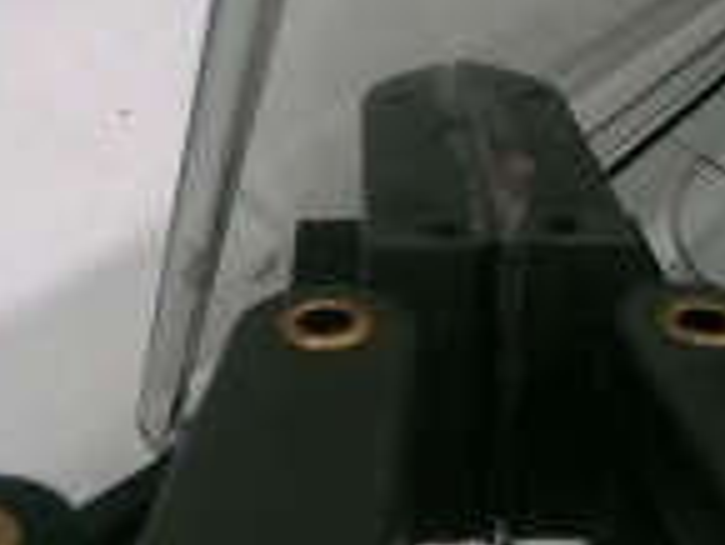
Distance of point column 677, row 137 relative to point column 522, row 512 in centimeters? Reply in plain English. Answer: The distance of point column 522, row 512 from point column 677, row 137 is about 16.2 cm.
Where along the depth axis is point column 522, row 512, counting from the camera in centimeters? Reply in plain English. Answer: The camera is separated from point column 522, row 512 by 8.9 cm.
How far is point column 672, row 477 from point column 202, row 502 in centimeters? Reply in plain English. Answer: The distance from point column 672, row 477 to point column 202, row 502 is 2.9 cm.
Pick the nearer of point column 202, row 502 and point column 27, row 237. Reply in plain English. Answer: Checking point column 202, row 502 against point column 27, row 237, the one with less depth is point column 202, row 502.
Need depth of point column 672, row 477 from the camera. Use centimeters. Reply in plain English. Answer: The photo places point column 672, row 477 at a depth of 6.9 cm.
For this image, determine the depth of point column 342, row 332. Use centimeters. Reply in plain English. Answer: Measured from the camera, point column 342, row 332 is 7.9 cm away.
